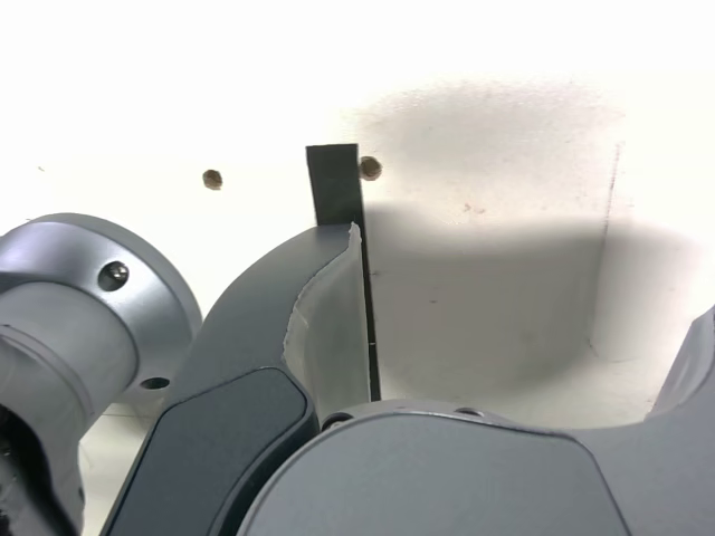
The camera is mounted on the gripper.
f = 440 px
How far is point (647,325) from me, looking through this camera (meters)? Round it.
0.18 meters
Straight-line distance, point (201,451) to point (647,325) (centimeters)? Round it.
19 centimeters
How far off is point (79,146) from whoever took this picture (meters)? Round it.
0.18 meters
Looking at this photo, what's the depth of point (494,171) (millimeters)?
160 millimeters
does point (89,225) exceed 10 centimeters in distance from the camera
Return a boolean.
true
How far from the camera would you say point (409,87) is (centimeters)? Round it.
15 centimeters
